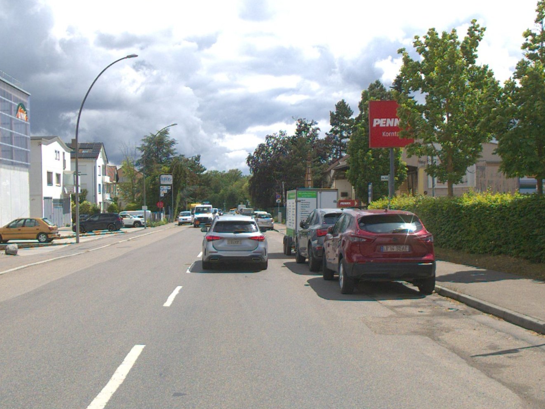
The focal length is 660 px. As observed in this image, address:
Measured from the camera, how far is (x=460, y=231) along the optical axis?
20.5 metres

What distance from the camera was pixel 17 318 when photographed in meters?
10.2

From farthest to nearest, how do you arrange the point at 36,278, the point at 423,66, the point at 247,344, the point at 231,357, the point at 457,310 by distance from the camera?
the point at 423,66
the point at 36,278
the point at 457,310
the point at 247,344
the point at 231,357

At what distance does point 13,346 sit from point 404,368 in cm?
455

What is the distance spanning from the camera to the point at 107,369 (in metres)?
6.64

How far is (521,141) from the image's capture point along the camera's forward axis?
51.1 ft

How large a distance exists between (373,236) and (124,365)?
6.74m

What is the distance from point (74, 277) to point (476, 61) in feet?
49.6

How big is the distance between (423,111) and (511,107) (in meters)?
7.91

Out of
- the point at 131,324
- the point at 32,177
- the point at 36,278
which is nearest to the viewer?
the point at 131,324

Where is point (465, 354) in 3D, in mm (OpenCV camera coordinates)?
(2180, 1623, 7600)

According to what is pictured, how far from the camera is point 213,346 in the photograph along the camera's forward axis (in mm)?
7802

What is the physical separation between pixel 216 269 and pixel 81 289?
17.4ft

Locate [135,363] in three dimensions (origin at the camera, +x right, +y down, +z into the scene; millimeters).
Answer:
(-1430, 1578, 6855)

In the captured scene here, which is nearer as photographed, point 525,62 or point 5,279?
point 525,62

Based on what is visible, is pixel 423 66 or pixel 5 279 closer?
pixel 5 279

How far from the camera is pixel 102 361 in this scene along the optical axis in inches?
271

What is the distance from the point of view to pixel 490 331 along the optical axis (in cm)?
895

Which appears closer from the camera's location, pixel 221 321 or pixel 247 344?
pixel 247 344

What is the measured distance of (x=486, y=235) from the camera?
1865cm

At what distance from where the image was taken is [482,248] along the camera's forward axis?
19029 millimetres

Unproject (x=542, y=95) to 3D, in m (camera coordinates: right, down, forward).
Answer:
(6.10, -2.34, 15.33)

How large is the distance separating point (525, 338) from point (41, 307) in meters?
7.75
